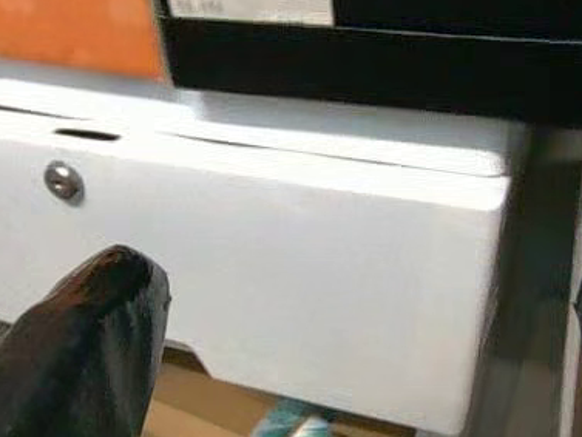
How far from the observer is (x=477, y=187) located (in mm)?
242

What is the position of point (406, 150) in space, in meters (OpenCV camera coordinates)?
(0.047, -0.027, 0.255)

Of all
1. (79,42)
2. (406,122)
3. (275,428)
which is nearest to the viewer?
(406,122)

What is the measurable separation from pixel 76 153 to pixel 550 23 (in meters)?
0.21

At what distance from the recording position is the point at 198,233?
0.30 meters

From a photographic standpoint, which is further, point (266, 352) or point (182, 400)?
point (182, 400)

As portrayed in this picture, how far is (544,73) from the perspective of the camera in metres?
0.20

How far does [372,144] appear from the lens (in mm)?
260

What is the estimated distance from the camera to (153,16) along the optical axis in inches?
10.19

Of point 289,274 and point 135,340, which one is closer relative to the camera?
point 135,340

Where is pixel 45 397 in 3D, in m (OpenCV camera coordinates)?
(-0.023, 0.017, 0.061)

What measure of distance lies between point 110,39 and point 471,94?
0.15 meters

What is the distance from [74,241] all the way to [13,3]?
11.5 centimetres

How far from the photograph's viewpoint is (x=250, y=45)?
9.56 inches

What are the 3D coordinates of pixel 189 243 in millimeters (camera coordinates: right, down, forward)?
(-48, 12, 303)

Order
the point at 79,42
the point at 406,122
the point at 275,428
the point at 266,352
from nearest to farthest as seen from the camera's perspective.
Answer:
1. the point at 406,122
2. the point at 79,42
3. the point at 266,352
4. the point at 275,428

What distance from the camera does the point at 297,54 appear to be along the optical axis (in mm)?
237

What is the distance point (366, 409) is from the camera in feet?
1.06

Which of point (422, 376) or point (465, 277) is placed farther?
point (422, 376)

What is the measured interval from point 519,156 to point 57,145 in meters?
0.21

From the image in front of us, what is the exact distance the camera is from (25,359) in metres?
0.07

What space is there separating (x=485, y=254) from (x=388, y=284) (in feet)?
0.15

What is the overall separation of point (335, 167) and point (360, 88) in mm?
39
